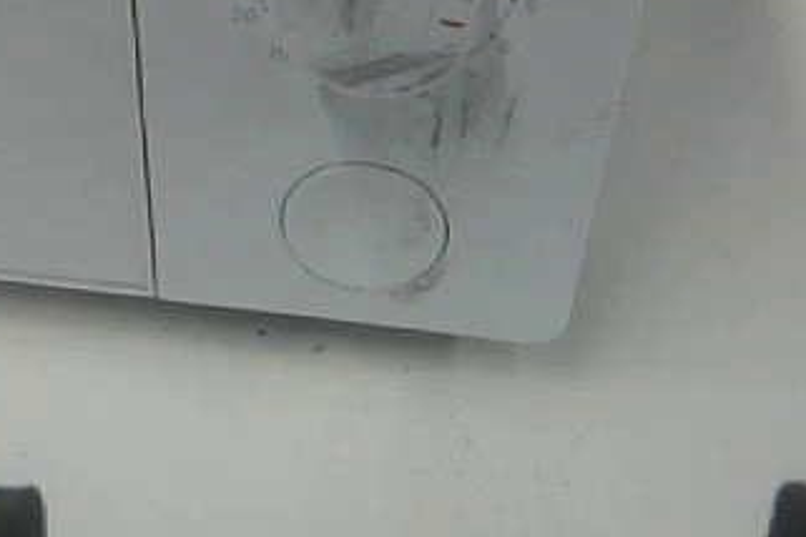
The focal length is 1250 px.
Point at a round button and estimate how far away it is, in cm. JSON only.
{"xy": [362, 224], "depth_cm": 26.6}
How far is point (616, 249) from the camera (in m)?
0.341
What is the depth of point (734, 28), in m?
0.437
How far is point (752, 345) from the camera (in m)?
0.316
